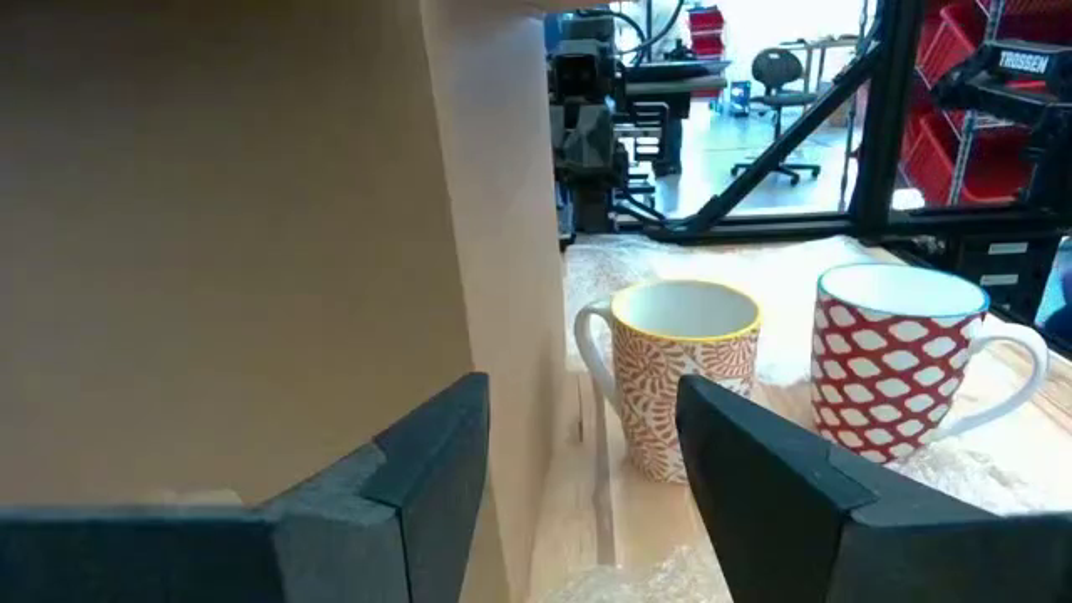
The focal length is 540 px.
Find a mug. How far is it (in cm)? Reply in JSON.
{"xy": [682, 324], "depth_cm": 30.3}
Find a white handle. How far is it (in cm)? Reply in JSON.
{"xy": [597, 309], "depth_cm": 29.1}
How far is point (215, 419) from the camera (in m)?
0.185
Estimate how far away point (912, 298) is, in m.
0.276
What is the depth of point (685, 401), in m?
0.102
